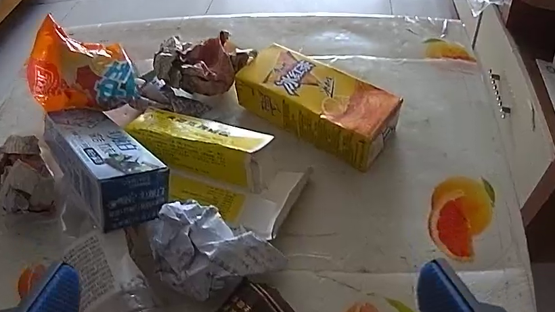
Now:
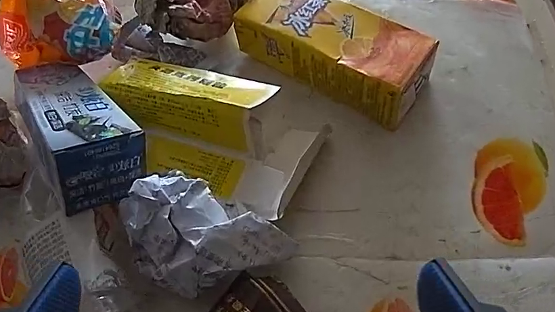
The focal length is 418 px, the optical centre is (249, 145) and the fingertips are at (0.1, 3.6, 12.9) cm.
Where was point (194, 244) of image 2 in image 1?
[209, 254]
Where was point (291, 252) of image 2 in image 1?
[282, 265]
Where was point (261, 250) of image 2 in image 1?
[259, 261]
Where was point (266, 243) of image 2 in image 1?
[263, 256]
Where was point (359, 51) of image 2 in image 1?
[337, 108]
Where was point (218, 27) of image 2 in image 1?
[222, 85]
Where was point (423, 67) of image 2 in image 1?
[389, 120]
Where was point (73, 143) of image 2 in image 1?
[114, 175]
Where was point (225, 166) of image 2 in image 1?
[228, 198]
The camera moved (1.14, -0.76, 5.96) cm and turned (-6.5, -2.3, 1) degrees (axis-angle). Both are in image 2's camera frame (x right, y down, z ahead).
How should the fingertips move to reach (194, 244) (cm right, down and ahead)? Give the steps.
Same point in image 1: (209, 254)
Lens distortion: small
Corrected for the turn = (209, 254) rotated by (6.5, 2.3, -1) degrees = (228, 205)
Parallax in y = 205 − 244 = -39 px
Pixels from centre = 205 − 145 = 60 px
Depth = (focal length × move down − pixels from centre × move ahead) / parallax = (418 × (-0.76) − 60 × 5.96) / (-39) = (-317.68 − 357.6) / (-39) = -675.28 / (-39) = 17.3 cm
Right of the camera = (x − centre x) × depth / focal length = (194 − 249) × 17.3 / 418 = -2.3 cm
Down from the camera = (y − centre y) × depth / focal length = (244 − 145) × 17.3 / 418 = 4.1 cm
Offset = (right, down, depth) − fingertips = (-2.3, 4.1, 17.3) − (0.1, 3.6, 12.9) = (-2.4, 0.5, 4.4) cm
Between the fingers? no
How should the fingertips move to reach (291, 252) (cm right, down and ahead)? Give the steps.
Same point in image 1: (282, 265)
Lens distortion: small
Corrected for the turn = (282, 265) rotated by (6.5, 2.3, -1) degrees = (300, 215)
Parallax in y = 215 − 252 = -37 px
Pixels from centre = 215 − 145 = 70 px
Depth = (focal length × move down − pixels from centre × move ahead) / parallax = (418 × (-0.76) − 70 × 5.96) / (-37) = (-317.68 − 417.2) / (-37) = -734.88 / (-37) = 19.9 cm
Right of the camera = (x − centre x) × depth / focal length = (291 − 249) × 19.9 / 418 = 2.0 cm
Down from the camera = (y − centre y) × depth / focal length = (252 − 145) × 19.9 / 418 = 5.1 cm
Offset = (right, down, depth) − fingertips = (2.0, 5.1, 19.9) − (0.1, 3.6, 12.9) = (1.9, 1.5, 7.0) cm
Between the fingers? no
